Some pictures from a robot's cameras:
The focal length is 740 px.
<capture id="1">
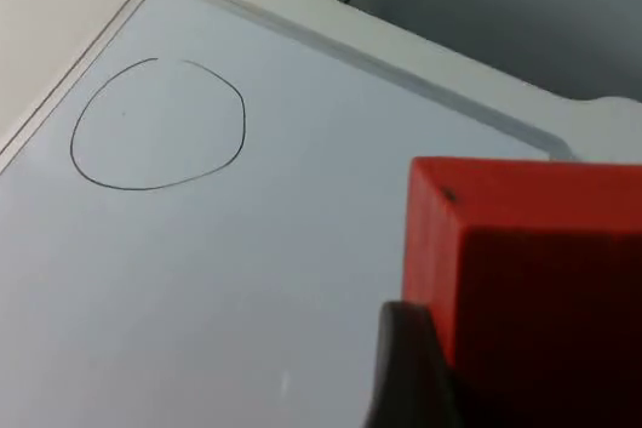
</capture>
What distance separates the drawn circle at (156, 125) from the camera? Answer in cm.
roughly 57.6 centimeters
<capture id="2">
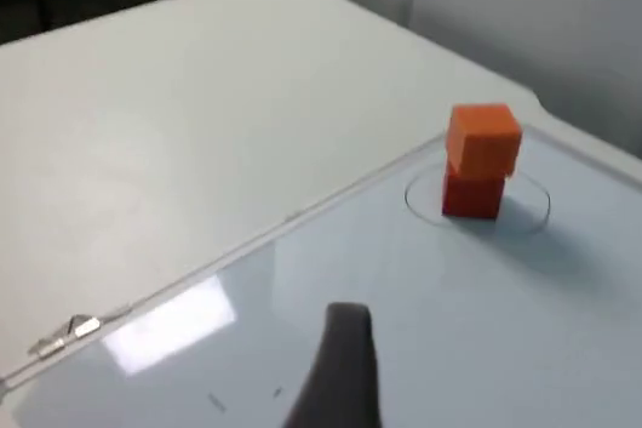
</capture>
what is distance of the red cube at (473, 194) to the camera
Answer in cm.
roughly 65.7 centimeters
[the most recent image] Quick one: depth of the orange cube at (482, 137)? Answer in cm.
roughly 61.6 centimeters
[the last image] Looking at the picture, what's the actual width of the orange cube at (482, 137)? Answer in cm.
roughly 6.4 centimeters
